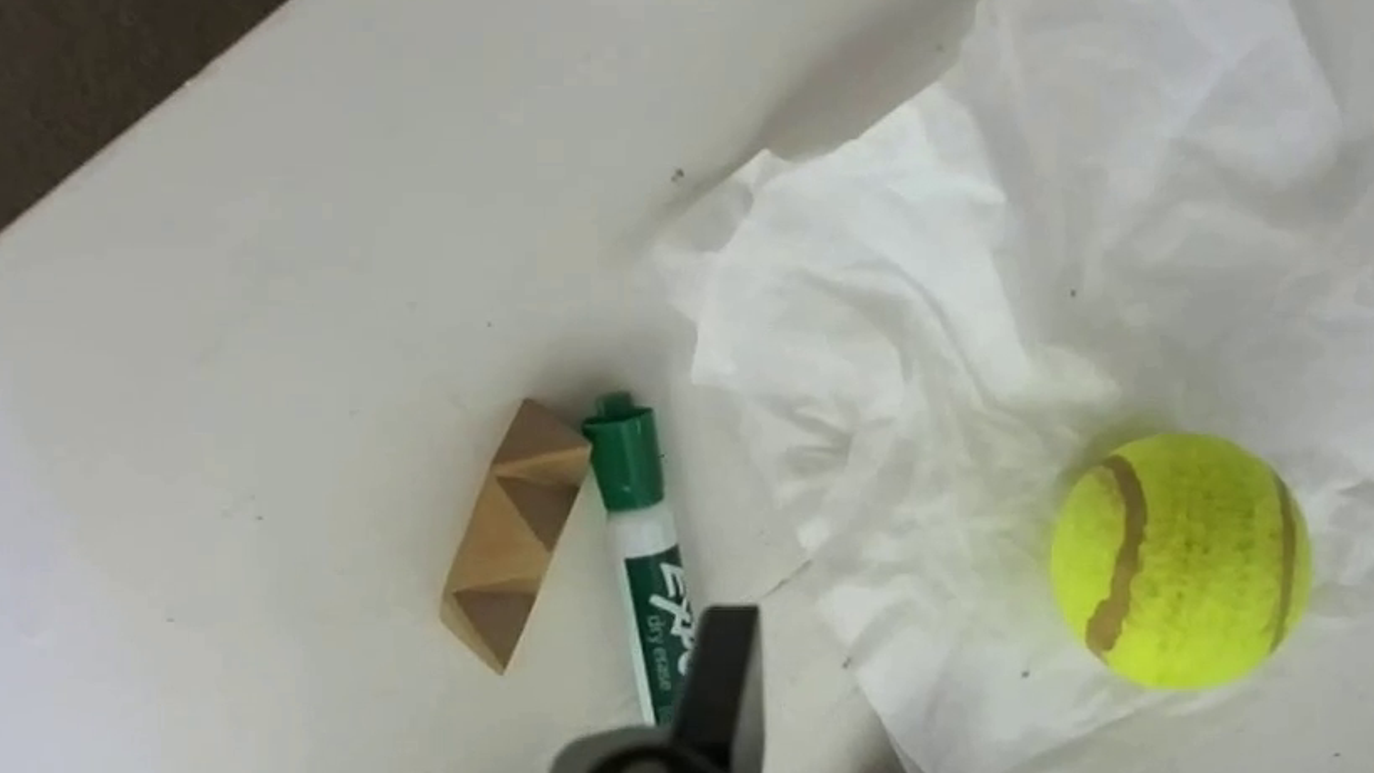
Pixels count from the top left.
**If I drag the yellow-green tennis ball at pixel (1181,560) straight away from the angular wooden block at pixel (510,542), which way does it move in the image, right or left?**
right

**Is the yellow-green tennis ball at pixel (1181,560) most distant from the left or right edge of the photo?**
left

